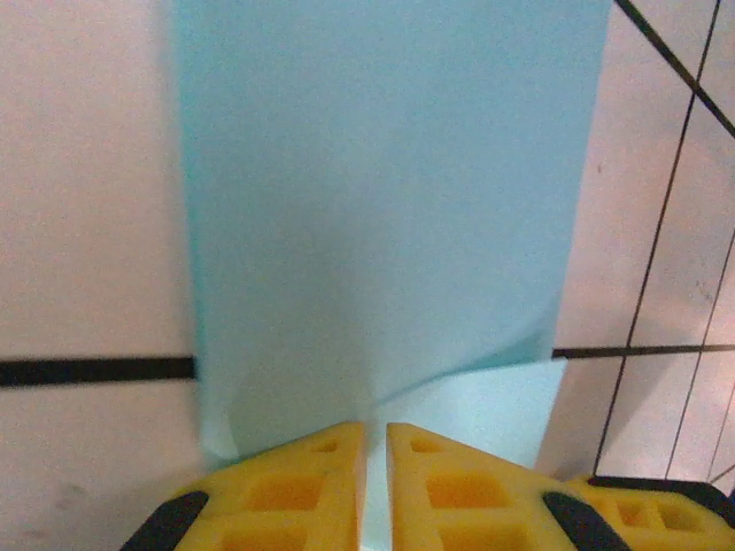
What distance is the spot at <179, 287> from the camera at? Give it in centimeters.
6.6 centimeters
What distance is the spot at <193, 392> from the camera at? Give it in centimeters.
7.0 centimeters
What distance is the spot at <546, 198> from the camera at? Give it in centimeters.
11.9 centimeters
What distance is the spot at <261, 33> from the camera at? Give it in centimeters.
6.5 centimeters
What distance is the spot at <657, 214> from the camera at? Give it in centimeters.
16.6 centimeters
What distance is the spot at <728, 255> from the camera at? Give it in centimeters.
23.2 centimeters
